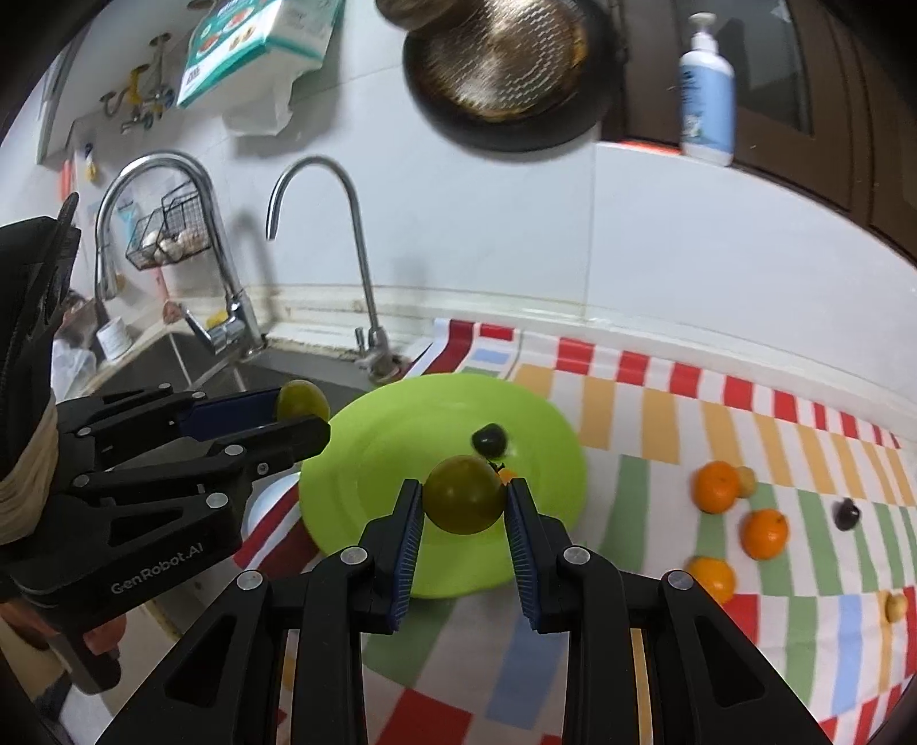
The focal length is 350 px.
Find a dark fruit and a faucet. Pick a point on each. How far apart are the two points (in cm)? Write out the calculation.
Dark fruit: pixel (488, 440), depth ≈ 26.7 cm
Faucet: pixel (377, 358), depth ≈ 38.8 cm
Gap in the image plane ≈ 13.8 cm
Depth gap = 38.8 - 26.7 = 12.1 cm
Straight-line distance = sqrt(gap in the image plane^2 + depth gap^2) = sqrt(13.8^2 + 12.1^2) = 18.4 cm
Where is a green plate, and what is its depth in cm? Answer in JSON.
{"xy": [408, 425], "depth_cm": 31.2}
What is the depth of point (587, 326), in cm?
37.6
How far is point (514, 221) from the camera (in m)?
0.349
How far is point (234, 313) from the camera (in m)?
0.457
